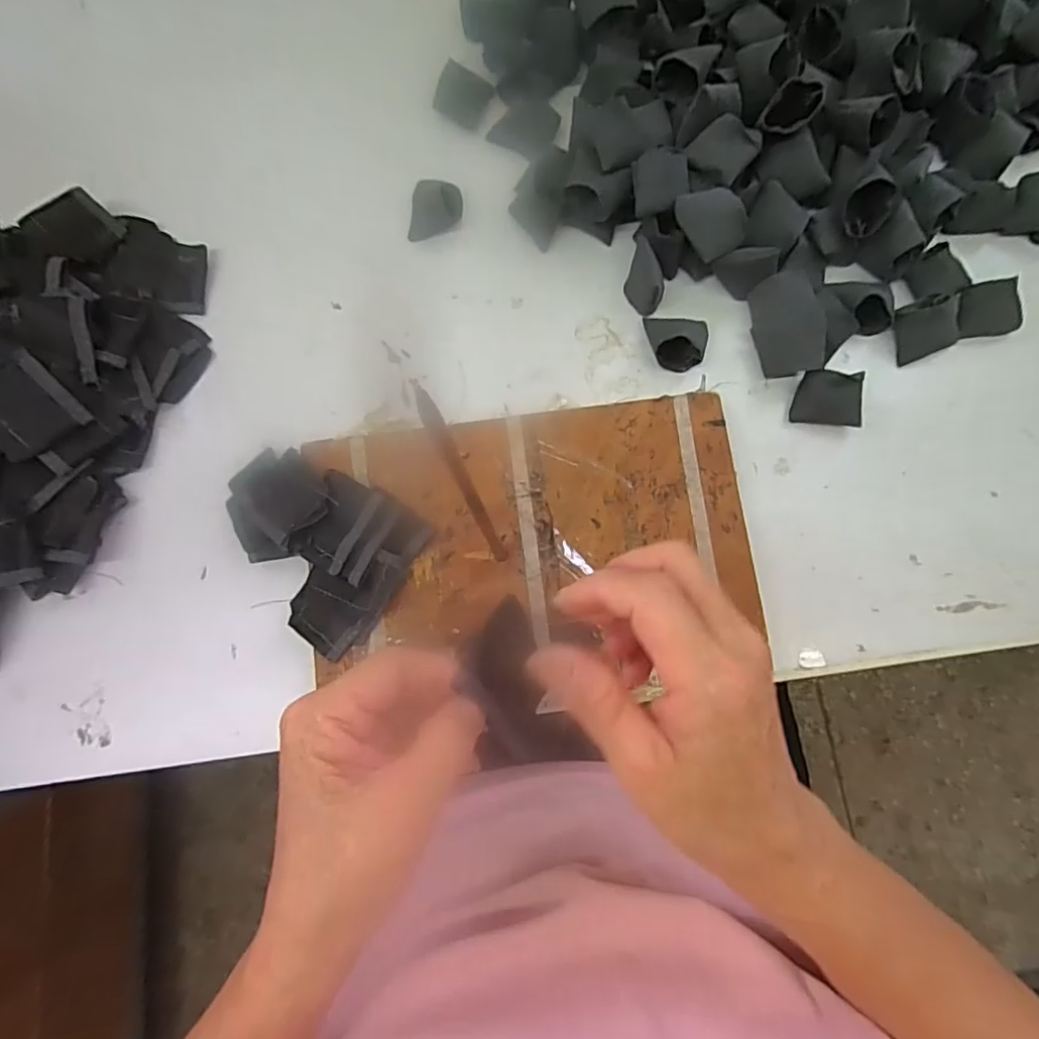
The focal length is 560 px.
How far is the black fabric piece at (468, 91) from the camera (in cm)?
41.4
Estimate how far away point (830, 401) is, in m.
0.361
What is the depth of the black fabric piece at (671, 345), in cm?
37.0
